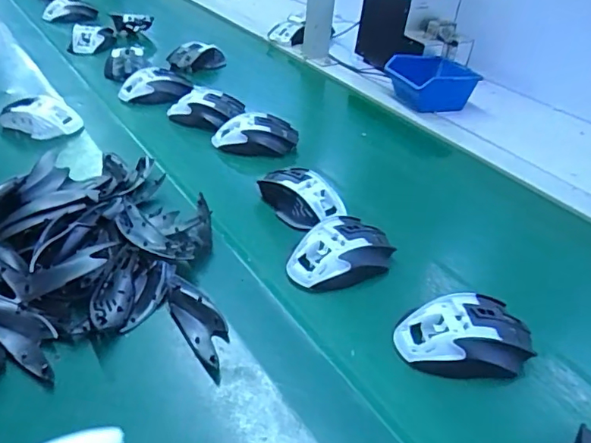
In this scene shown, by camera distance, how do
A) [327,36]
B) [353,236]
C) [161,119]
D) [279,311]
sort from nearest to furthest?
[279,311]
[353,236]
[161,119]
[327,36]

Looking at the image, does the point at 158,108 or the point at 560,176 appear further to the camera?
the point at 158,108

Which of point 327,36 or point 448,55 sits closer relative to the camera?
point 448,55

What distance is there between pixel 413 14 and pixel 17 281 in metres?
0.829

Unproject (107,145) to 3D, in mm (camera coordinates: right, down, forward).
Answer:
(-255, -103, 703)

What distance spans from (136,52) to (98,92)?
10.9 cm

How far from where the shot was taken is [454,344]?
1.401ft

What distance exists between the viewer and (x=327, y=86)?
0.980 meters

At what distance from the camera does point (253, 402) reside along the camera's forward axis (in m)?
0.390

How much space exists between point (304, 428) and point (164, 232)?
25.0 centimetres

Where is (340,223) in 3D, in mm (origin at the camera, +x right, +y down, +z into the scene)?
(46, 2, 531)

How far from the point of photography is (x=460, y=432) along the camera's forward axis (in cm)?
39.0

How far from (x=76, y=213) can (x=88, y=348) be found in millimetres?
152

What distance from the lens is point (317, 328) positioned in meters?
0.468

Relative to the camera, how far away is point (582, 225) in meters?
0.672

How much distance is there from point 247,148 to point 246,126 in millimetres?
37

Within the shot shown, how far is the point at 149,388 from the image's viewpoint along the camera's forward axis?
0.396m

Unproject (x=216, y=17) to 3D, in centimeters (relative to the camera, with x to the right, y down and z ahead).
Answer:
(-19.9, -51.3, 130.6)

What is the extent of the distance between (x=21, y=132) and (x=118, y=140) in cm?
12.9

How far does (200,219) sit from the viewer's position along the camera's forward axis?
544mm

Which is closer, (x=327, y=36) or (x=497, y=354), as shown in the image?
(x=497, y=354)

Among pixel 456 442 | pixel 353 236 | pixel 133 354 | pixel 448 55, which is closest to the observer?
pixel 456 442

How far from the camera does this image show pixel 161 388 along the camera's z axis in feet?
1.300
